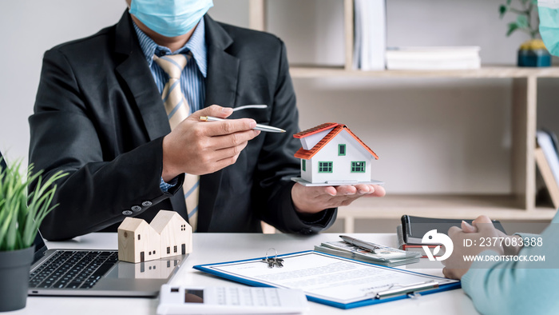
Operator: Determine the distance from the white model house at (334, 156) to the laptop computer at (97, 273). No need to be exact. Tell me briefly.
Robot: ~410 mm
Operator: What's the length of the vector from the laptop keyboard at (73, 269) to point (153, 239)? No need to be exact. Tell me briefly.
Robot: About 120 mm apart.
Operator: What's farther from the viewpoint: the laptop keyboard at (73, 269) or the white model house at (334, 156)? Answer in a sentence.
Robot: My answer is the white model house.
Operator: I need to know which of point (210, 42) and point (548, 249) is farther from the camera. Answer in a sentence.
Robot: Point (210, 42) is deeper.
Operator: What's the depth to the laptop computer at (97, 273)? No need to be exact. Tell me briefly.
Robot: Looks like 1106 mm.
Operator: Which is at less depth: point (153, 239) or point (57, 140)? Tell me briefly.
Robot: Should be point (153, 239).
